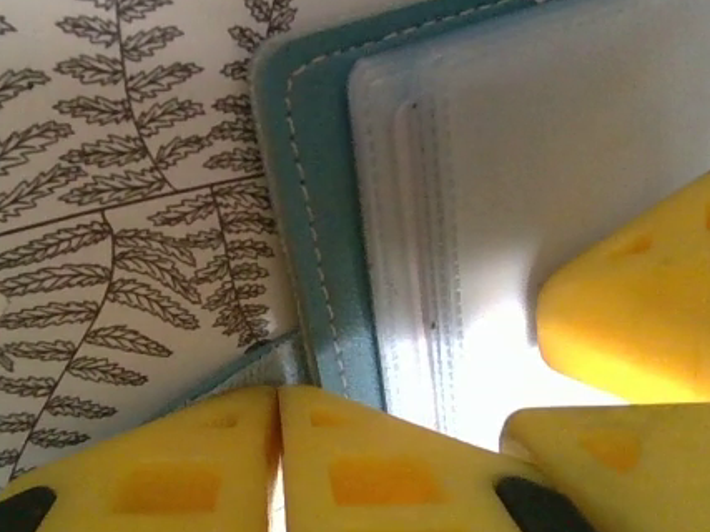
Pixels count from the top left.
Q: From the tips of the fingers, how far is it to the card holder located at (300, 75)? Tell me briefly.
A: About 5.0 cm.
